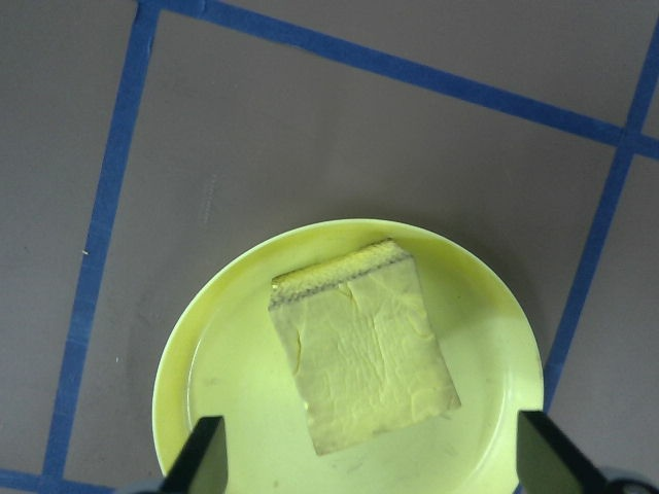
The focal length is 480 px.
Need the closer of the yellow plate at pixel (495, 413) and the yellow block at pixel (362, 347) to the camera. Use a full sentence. Between the yellow plate at pixel (495, 413) and the yellow block at pixel (362, 347), the one more in the foreground is the yellow block.
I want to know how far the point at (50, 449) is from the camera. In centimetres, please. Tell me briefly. The point at (50, 449) is at a depth of 23.3cm.
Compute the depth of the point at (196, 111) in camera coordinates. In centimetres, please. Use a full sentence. Looking through the camera, the point at (196, 111) is about 21.6cm away.
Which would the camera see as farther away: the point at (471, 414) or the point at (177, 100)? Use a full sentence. Depth comparison of the point at (471, 414) and the point at (177, 100): the farther is the point at (471, 414).
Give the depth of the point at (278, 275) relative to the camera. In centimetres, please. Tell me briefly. The point at (278, 275) is at a depth of 22.7cm.
